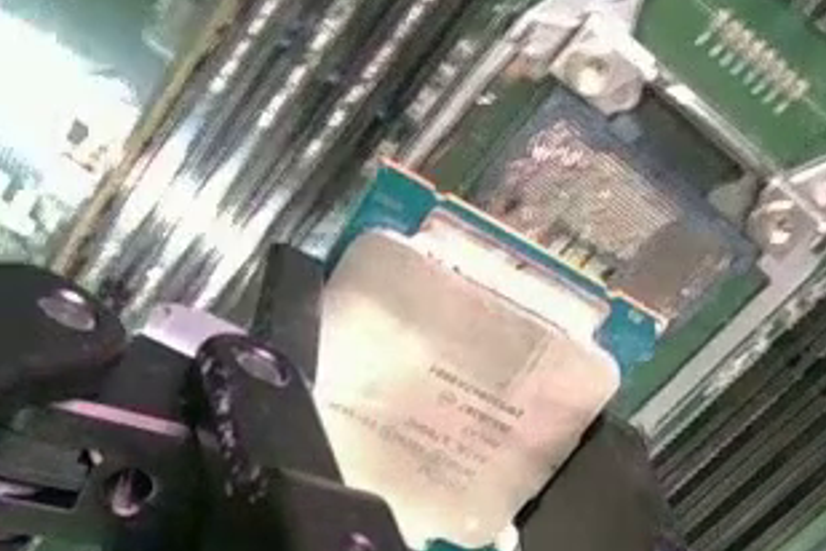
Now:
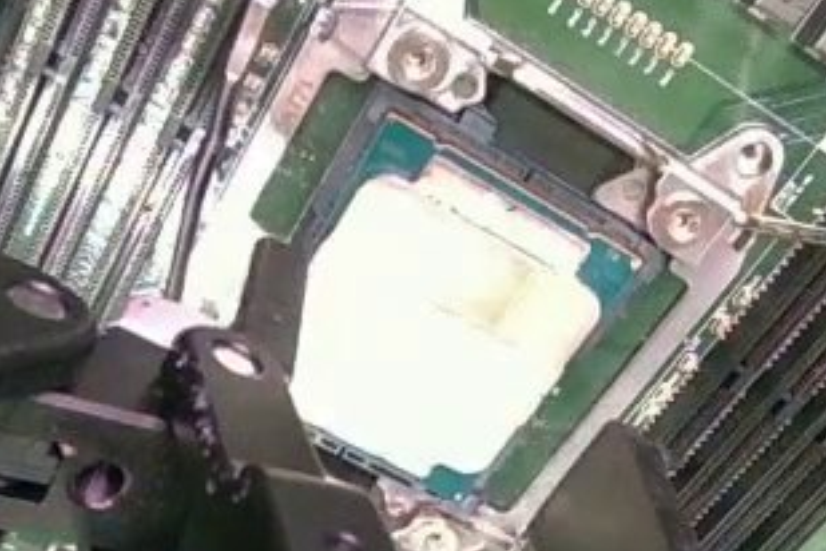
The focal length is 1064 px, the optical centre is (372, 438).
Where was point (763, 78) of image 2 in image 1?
out of view
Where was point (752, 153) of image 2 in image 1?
out of view
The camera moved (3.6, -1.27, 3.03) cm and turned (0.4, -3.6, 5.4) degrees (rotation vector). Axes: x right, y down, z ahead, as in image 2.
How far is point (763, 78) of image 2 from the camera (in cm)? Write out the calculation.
In image 1: out of view, so can't triangulate
Depth ≈ 15.4 cm
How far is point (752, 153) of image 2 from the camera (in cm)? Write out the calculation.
In image 1: out of view, so can't triangulate
Depth ≈ 15.9 cm
